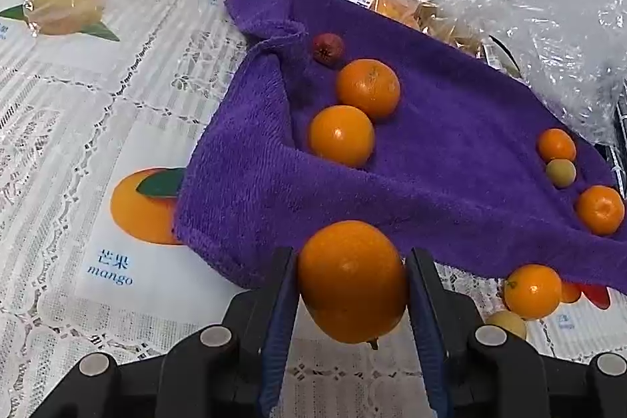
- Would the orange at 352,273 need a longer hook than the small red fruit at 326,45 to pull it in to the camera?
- no
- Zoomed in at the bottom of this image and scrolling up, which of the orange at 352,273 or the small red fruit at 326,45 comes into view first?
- the orange
